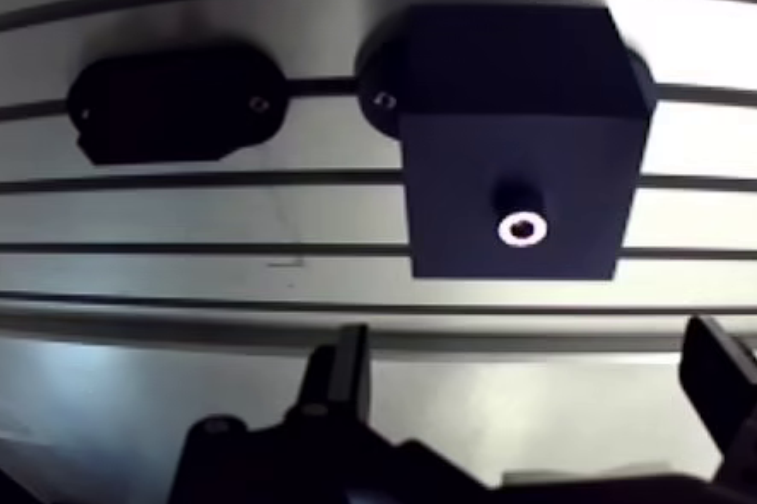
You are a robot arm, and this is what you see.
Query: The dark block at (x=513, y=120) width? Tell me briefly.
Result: Maybe 2.9 inches.
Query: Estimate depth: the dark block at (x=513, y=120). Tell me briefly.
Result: Approximately 7.3 inches.
